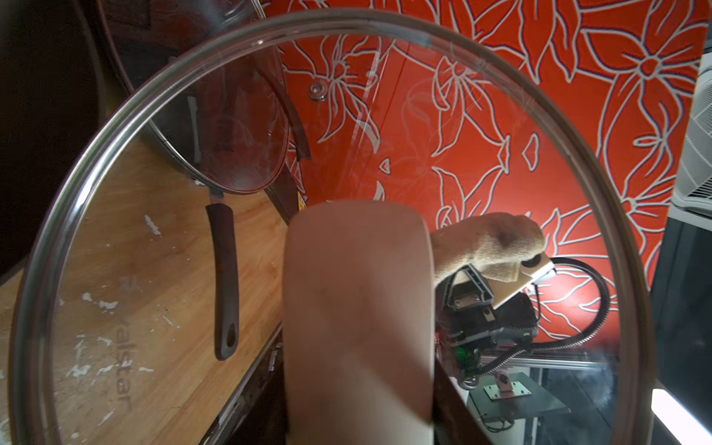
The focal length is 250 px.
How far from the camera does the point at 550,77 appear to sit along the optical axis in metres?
0.546

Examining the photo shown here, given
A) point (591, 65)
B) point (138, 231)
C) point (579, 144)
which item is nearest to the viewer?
point (579, 144)

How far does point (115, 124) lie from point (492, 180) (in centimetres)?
68.8

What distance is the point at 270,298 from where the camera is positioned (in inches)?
21.68

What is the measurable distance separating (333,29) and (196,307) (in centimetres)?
38.9

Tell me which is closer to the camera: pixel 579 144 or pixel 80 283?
pixel 579 144

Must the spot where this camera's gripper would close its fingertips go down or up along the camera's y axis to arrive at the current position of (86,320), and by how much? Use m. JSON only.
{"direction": "down", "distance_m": 0.045}

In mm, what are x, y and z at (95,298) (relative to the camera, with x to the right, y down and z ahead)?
(-267, 78, 249)

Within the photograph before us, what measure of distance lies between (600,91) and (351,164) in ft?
1.912

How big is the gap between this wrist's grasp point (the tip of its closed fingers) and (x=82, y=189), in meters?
0.150

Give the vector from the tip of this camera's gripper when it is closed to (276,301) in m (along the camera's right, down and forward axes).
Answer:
(-0.193, 0.136, 0.479)

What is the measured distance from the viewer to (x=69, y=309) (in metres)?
0.232

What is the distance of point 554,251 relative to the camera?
25.42 inches

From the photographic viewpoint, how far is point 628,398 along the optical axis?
111 millimetres

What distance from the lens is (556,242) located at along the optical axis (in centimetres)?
63.9

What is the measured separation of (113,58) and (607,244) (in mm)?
351

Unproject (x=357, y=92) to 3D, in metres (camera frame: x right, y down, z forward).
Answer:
(-0.008, -0.303, 0.656)

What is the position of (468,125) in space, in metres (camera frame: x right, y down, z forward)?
(0.266, -0.207, 0.614)

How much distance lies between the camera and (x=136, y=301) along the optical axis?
0.937ft

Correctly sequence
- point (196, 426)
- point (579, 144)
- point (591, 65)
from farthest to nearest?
point (591, 65) → point (196, 426) → point (579, 144)

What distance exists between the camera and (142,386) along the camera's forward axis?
287 millimetres

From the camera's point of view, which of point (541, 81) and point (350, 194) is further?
point (350, 194)

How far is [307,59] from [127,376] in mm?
688

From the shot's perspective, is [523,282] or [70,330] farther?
[523,282]

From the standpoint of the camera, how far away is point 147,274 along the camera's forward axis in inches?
11.79

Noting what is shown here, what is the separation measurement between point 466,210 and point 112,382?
0.705 meters

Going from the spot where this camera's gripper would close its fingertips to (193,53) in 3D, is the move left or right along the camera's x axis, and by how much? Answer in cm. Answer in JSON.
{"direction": "left", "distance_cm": 8.2}
